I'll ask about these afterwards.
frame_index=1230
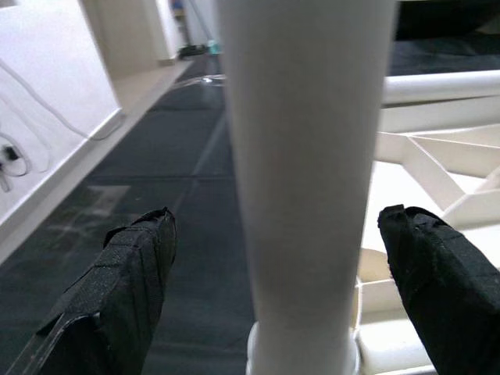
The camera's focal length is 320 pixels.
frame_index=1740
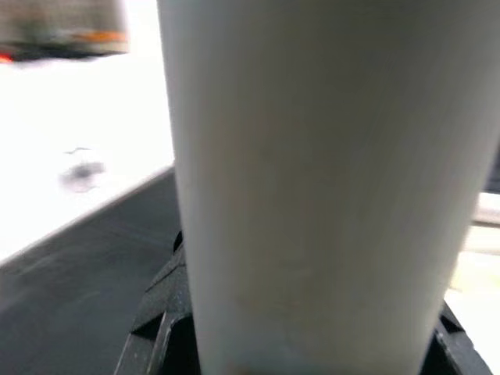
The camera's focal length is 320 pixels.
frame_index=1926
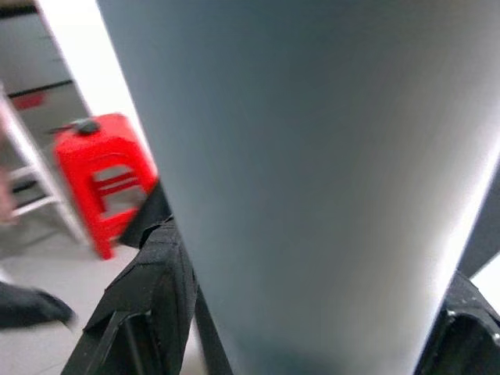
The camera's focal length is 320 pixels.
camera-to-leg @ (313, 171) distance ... 43 millimeters
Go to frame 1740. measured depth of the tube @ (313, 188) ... 42 millimeters
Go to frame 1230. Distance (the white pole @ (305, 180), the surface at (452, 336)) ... 47 millimeters
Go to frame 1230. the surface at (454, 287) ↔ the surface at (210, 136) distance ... 367 millimeters
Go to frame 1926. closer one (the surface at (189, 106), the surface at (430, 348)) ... The surface at (189, 106)
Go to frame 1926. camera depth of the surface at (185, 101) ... 42 millimeters
